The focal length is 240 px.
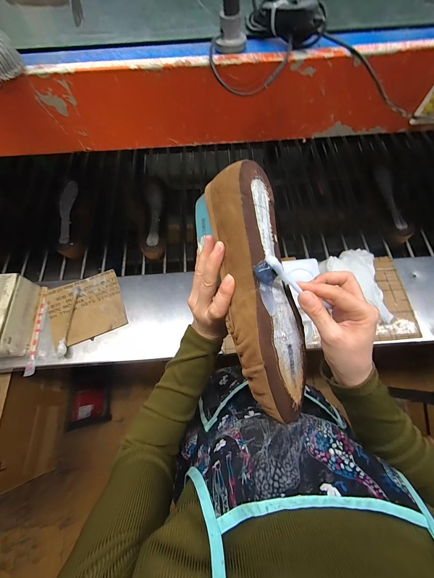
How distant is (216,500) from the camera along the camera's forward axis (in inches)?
7.41

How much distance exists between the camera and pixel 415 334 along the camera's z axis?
1.983ft

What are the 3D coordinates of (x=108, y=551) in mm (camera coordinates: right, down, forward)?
(-79, 192, 175)

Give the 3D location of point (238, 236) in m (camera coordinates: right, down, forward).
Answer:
(0.022, -0.052, 0.237)

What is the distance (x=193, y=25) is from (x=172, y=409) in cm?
51.1

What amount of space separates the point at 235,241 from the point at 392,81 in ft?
0.977

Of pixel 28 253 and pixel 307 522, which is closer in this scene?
pixel 307 522

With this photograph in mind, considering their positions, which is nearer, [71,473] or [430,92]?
[430,92]

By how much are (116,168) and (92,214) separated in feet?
0.996

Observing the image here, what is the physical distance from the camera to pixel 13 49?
0.264m

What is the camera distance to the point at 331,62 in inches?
10.83

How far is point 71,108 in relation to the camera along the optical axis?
1.019 ft

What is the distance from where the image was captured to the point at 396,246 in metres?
0.746

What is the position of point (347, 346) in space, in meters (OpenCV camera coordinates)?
(0.133, 0.059, 0.244)

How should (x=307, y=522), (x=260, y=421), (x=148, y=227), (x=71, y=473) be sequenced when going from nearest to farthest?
(x=307, y=522), (x=260, y=421), (x=148, y=227), (x=71, y=473)

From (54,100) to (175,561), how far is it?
476 millimetres

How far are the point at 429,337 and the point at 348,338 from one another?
54.6 cm

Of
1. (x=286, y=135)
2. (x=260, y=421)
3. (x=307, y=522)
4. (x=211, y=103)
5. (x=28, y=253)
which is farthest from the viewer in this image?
(x=28, y=253)

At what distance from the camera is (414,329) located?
61.0 centimetres

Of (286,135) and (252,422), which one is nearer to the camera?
(252,422)

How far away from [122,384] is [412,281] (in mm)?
1391

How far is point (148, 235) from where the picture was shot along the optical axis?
0.731 m

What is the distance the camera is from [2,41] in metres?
0.249
